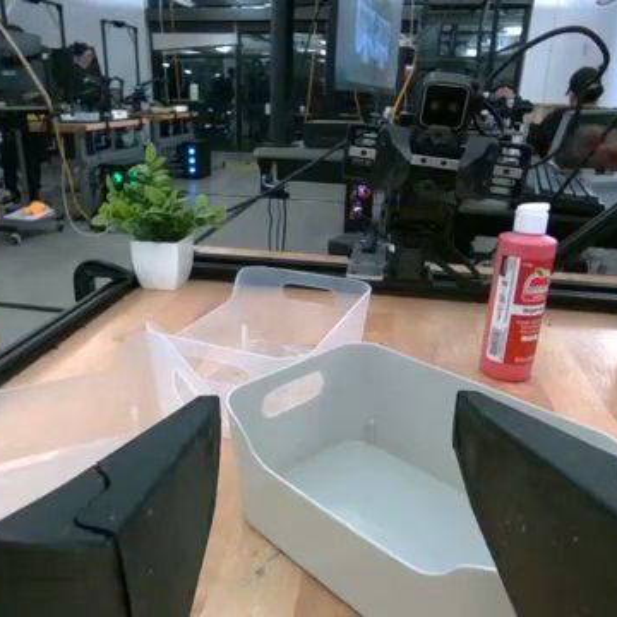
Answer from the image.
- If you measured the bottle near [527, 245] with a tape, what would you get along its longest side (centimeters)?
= 16.2
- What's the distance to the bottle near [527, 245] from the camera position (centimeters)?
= 48.0
